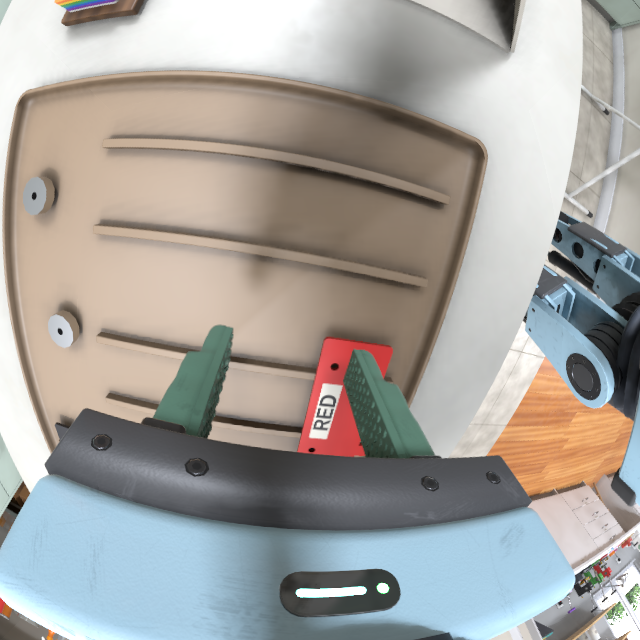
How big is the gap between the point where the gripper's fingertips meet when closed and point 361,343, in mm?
64

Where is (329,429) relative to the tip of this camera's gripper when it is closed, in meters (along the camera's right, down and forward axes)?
(0.022, 0.066, 0.075)

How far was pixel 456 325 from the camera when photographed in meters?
0.22

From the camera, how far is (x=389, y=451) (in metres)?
0.09

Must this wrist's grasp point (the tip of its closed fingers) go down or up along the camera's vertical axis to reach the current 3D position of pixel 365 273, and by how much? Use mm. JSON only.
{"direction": "up", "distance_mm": 46}

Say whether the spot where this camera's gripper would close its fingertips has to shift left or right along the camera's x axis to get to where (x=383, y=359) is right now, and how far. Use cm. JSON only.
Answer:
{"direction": "right", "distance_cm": 5.8}

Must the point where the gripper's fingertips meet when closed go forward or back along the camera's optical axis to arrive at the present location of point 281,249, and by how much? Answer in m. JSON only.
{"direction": "forward", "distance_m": 0.024}

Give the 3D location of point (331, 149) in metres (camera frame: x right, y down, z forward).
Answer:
(0.007, -0.100, 0.162)

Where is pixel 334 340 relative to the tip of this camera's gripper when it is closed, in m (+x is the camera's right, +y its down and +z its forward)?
(0.024, -0.005, 0.046)

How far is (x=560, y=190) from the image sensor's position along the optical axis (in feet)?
0.61

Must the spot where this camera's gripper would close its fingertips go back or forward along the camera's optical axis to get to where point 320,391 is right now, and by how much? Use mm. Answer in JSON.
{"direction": "forward", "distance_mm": 60}

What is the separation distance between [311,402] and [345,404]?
2.5cm

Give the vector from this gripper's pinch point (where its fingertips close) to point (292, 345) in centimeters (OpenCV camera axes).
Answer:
(-0.4, 0.0, 5.7)

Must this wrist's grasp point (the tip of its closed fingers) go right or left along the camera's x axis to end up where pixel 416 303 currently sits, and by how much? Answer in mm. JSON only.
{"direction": "right", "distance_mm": 81}

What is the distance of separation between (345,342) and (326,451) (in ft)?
0.33

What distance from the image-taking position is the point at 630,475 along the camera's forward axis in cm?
20.4

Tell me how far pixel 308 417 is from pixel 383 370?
65 millimetres

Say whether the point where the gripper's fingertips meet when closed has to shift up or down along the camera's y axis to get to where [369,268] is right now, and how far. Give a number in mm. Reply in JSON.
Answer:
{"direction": "up", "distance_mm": 49}

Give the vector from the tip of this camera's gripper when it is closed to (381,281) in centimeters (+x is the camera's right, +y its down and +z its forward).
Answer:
(5.4, -4.3, 4.6)

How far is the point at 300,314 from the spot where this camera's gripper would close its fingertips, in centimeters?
5.3
